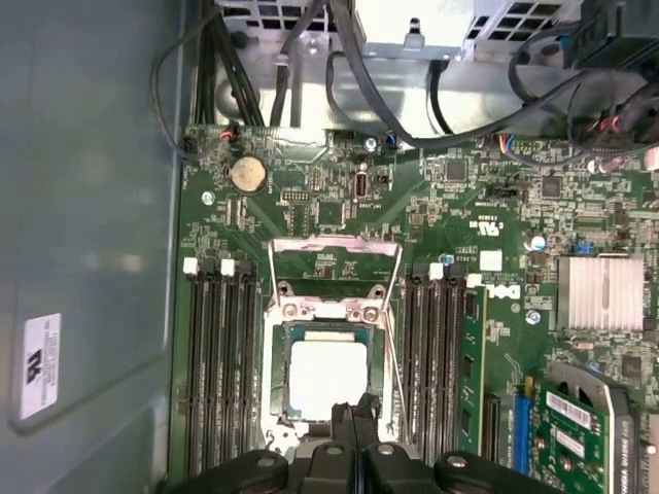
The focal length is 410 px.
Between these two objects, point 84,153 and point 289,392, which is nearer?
point 84,153

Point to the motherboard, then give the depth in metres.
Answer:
[494,206], 0.245 metres

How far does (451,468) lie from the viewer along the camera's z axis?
0.102 m

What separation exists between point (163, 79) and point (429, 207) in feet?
0.540

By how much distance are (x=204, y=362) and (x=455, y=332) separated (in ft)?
0.482

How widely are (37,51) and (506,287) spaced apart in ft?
0.801

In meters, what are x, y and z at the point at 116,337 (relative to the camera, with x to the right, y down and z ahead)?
(-0.093, 0.037, 0.178)

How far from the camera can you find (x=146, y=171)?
7.98 inches

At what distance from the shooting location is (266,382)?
0.238 metres

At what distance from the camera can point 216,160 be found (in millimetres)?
243

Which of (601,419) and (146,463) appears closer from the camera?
(601,419)

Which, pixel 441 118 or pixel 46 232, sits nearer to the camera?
pixel 46 232

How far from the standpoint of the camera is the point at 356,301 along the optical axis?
0.781 ft

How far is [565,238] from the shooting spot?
24.5 centimetres

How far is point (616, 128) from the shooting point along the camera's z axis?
9.55 inches

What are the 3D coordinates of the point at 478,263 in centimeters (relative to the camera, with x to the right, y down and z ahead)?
(9.0, 0.7, 24.4)

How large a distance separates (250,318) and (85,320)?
0.097m

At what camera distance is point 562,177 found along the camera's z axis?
24.6cm
